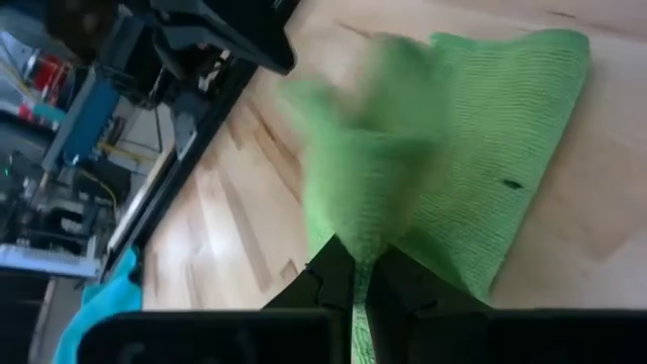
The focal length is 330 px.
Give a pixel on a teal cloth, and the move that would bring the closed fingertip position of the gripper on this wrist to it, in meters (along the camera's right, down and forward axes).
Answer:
(106, 304), offset (-0.324, 0.152, 0.353)

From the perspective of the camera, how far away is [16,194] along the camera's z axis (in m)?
3.874

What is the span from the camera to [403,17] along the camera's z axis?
26.6 cm

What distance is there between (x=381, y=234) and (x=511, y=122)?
0.338ft

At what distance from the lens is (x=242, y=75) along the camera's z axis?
44.4cm

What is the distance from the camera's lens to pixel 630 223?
12.6 centimetres

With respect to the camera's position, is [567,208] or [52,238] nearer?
[567,208]

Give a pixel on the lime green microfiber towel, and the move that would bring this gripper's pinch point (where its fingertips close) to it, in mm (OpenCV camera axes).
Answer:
(475,152), offset (64, -35, 53)

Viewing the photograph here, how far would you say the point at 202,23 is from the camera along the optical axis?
185 millimetres

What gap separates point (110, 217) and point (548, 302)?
16.848 ft

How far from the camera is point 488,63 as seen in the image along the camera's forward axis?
0.550 feet

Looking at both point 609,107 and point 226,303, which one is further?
point 226,303

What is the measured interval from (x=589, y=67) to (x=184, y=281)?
40.3 centimetres

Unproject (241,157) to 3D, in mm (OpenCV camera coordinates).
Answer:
(-101, -33, 386)

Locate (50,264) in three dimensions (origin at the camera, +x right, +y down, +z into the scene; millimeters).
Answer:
(-2665, 766, 3120)

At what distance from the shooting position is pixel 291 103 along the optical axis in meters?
0.347

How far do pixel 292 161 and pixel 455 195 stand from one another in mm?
176

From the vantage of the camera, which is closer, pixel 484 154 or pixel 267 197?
pixel 484 154

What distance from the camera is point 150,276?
45.8 cm

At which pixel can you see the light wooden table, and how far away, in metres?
(607,216), 0.132 metres
